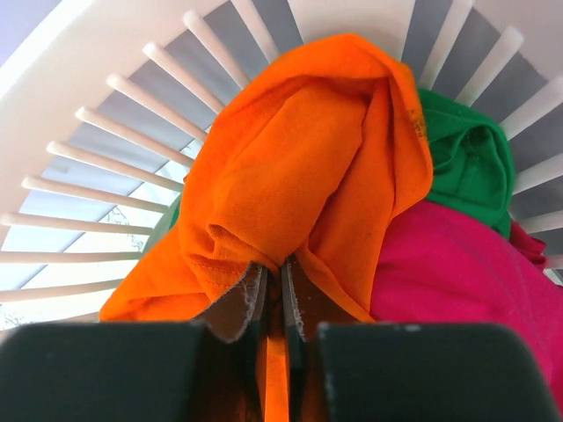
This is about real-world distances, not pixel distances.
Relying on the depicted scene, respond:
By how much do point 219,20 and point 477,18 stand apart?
104 millimetres

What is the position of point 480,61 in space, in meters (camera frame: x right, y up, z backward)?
(0.078, 0.059, -0.132)

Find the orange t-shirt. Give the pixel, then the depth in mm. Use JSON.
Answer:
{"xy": [299, 157], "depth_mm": 136}

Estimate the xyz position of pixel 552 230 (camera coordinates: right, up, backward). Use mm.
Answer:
(130, -9, -162)

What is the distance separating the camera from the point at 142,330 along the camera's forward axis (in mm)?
34

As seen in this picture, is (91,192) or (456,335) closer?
(456,335)

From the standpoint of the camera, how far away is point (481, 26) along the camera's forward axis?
0.120 meters

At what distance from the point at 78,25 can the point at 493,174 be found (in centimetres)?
18.1

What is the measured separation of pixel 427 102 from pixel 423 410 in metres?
0.158

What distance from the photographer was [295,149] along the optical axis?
0.140 metres

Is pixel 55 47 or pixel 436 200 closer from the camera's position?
pixel 55 47

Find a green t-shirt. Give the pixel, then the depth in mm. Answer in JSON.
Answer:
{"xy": [466, 157], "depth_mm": 156}

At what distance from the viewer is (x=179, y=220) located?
6.55 inches

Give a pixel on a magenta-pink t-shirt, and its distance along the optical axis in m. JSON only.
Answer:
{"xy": [457, 272], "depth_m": 0.143}

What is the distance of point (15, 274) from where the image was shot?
18.1 cm

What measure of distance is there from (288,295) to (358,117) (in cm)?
9.0

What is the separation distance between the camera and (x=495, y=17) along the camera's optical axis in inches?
4.42

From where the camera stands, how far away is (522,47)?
111 millimetres

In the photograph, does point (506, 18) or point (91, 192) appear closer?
point (506, 18)

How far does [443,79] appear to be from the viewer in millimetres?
158
